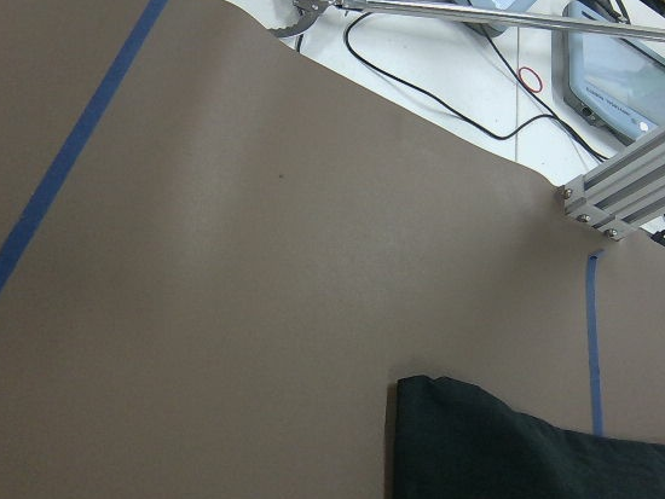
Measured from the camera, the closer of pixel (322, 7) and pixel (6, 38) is pixel (6, 38).
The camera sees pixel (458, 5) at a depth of 68.0 centimeters.
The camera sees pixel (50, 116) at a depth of 32.5 centimeters.
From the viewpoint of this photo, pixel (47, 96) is 33.0 centimeters away.
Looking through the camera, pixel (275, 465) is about 29.9 centimeters away.
